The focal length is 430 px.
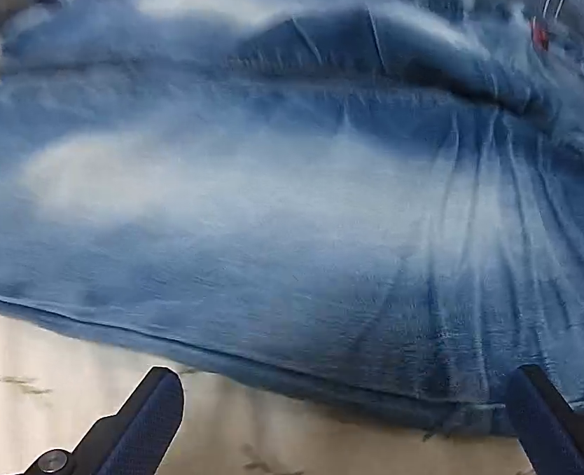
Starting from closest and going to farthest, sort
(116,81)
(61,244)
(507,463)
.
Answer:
(507,463) → (61,244) → (116,81)

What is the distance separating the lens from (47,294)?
0.597 feet

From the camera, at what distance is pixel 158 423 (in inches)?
3.85

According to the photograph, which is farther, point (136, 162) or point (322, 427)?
point (136, 162)

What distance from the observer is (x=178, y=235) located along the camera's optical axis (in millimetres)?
211

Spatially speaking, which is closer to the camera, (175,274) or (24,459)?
(24,459)

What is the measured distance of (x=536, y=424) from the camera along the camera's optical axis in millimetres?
87

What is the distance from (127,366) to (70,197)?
0.343 feet

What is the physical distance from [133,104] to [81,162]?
0.054 m

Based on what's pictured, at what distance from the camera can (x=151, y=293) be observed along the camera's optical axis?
19.4 centimetres

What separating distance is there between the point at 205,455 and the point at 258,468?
0.071 feet

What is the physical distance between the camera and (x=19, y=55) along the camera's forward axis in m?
0.279

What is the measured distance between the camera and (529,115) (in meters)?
0.263

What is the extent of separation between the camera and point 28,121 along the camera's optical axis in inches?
9.63

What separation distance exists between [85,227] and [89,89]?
11.6 centimetres

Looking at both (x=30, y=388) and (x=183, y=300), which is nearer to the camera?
(x=30, y=388)

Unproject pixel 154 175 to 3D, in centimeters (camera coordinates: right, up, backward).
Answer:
(-7.7, 3.4, -23.1)

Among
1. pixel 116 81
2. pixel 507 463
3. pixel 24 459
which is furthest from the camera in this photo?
pixel 116 81

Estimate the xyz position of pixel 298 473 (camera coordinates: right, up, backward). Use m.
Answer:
(0.001, -0.095, -0.157)

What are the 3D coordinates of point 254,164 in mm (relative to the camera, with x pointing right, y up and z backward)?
(-21, 40, -238)

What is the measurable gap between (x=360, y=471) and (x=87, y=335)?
0.132 metres

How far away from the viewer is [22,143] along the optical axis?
0.234 meters

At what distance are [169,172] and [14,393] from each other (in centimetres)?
14.1
